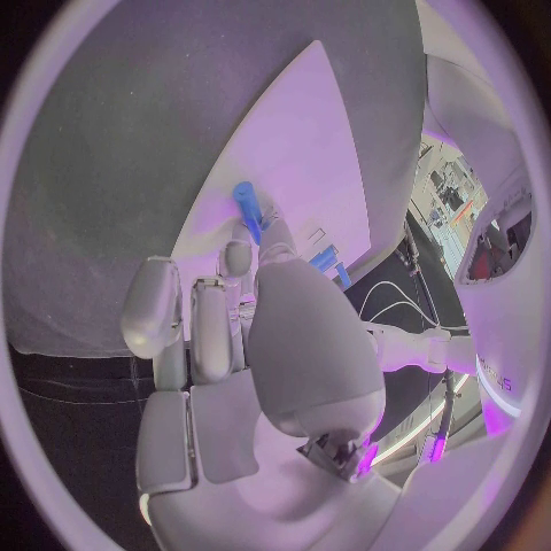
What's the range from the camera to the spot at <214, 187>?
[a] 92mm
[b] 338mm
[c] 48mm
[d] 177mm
a
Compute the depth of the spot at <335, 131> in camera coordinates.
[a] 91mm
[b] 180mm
a
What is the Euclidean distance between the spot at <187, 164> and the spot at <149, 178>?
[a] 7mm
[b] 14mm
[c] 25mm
c
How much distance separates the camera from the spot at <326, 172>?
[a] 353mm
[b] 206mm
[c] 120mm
c
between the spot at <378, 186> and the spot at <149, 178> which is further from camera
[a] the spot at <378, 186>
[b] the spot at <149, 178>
a
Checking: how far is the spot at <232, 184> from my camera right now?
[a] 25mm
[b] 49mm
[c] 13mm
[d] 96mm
d
